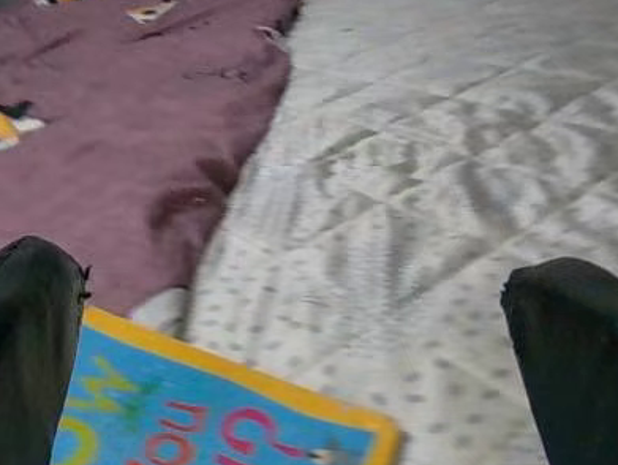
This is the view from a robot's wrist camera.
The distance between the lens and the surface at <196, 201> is 473 millimetres.
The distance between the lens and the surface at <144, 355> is 319 millimetres.
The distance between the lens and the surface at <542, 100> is 610 millimetres.
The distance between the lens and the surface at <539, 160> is 511 millimetres.
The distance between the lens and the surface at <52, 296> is 83 millimetres.
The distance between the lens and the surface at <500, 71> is 688 millimetres.
